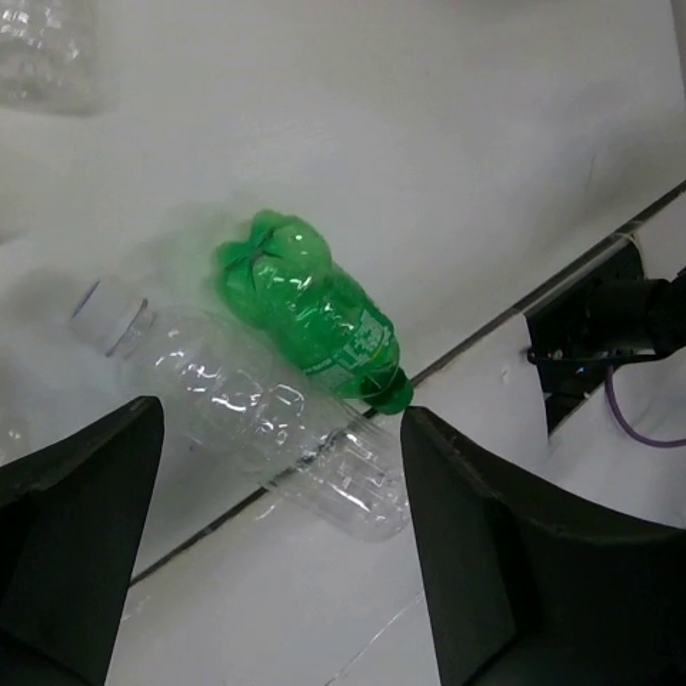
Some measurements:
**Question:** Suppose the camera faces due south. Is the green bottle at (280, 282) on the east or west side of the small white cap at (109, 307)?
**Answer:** west

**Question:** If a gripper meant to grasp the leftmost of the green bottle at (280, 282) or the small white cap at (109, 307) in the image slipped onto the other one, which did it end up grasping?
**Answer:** the green bottle

